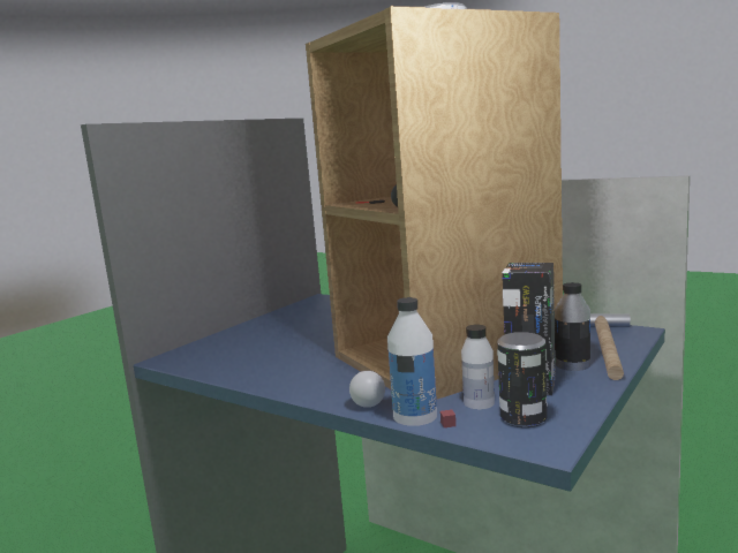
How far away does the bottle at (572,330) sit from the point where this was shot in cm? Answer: 103.0
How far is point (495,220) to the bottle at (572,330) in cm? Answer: 23.3
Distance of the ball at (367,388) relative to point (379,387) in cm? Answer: 2.1
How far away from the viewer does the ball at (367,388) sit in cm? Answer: 94.1
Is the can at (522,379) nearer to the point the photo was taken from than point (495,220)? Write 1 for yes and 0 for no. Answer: 1
